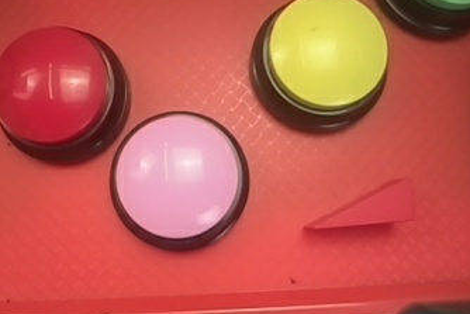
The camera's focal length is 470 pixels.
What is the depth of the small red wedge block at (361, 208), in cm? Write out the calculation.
Physical size ≈ 5.7 cm
Opposite edges: (320, 217), (414, 197)
Apparent size = sqrt((414 - 320)^2 + (217 - 197)^2) = 96 px
Distance from the camera = focal length * physical size / apparent size = 470 * 5.7 / 96 = 27.9 cm
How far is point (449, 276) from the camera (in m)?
0.300
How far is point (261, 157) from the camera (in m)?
0.304
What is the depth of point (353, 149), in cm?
30.5
